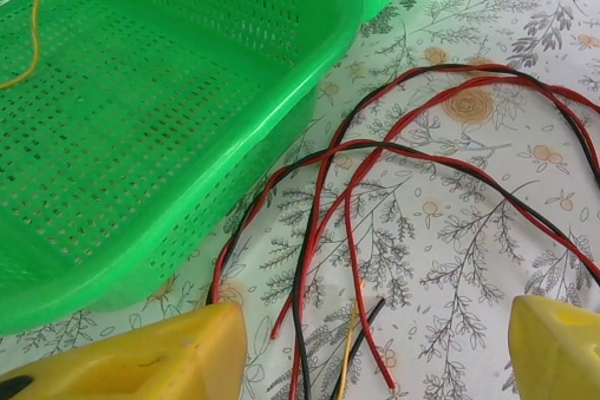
fingertips—the green basket at x=193, y=26 distance?
34.8 centimetres

